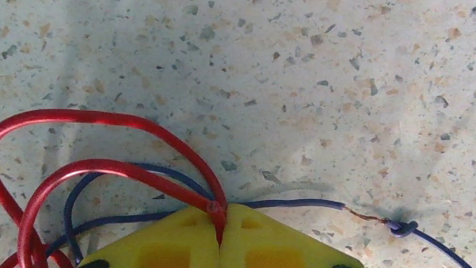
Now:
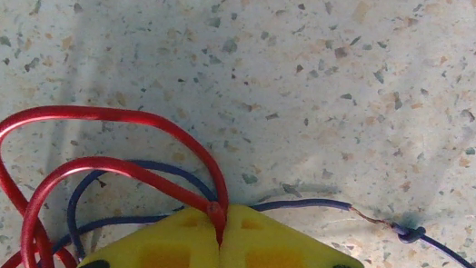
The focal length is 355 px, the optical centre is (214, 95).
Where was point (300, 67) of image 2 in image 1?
[277, 54]
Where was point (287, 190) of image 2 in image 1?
[267, 177]
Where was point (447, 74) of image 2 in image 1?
[420, 61]
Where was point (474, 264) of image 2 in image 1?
[453, 249]
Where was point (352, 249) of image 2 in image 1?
[332, 236]
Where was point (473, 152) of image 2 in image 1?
[448, 137]
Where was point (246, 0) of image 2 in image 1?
out of view
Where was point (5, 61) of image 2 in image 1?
out of view
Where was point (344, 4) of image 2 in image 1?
out of view
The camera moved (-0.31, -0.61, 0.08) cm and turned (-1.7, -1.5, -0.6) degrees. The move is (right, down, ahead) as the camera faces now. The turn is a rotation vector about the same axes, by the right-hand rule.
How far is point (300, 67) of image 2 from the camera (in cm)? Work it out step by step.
Same point in image 1: (277, 54)
Lens distortion: small
Corrected for the turn = (277, 54) rotated by (1.7, 1.5, 0.6) degrees = (287, 44)
Shift in y = 44 - 67 = -23 px
Pixels from centre = 44 - 95 = -51 px
Depth = (focal length * move down - pixels from centre * move ahead) / shift = (355 * (-0.61) - (-51) * 0.08) / (-23) = (-216.55 - (-4.08)) / (-23) = -212.47 / (-23) = 9.2 cm
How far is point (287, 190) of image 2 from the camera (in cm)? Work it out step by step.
Same point in image 1: (267, 177)
Lens distortion: small
Corrected for the turn = (267, 177) rotated by (1.7, 1.5, 0.6) degrees = (275, 167)
Shift in y = 167 - 190 = -23 px
Pixels from centre = 167 - 95 = 72 px
Depth = (focal length * move down - pixels from centre * move ahead) / shift = (355 * (-0.61) - 72 * 0.08) / (-23) = (-216.55 - 5.76) / (-23) = -222.31 / (-23) = 9.7 cm
